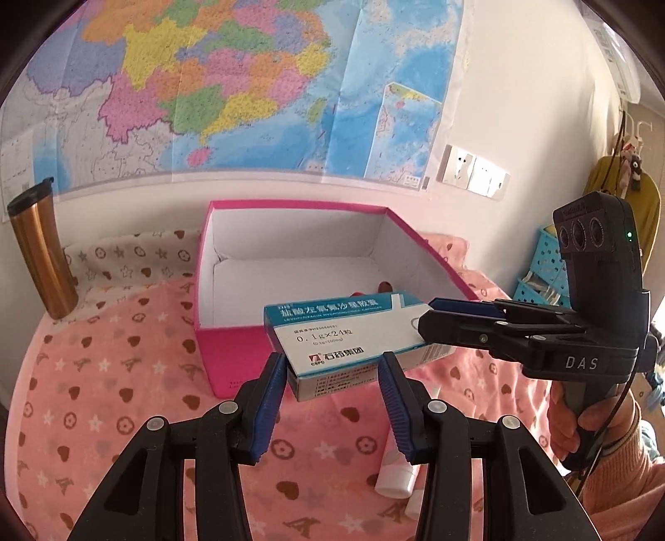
Input: Which is farther out, the point at (x=366, y=171) or the point at (x=399, y=429)?
Output: The point at (x=366, y=171)
Input: Along the viewing direction, how far away is the point at (x=489, y=142)? Round it.
Output: 44 cm
Input: Report the depth value at the point at (x=442, y=142). Round it.
Output: 41 cm
Input: Which is the more faraway one, the point at (x=549, y=281) or the point at (x=318, y=419)?
Output: The point at (x=549, y=281)
Input: how far is it the point at (x=549, y=281) to the point at (x=318, y=419)
Round it.
Output: 94 cm
Input: At what distance from the camera does the point at (x=315, y=255) appear? Round it.
Output: 45 cm
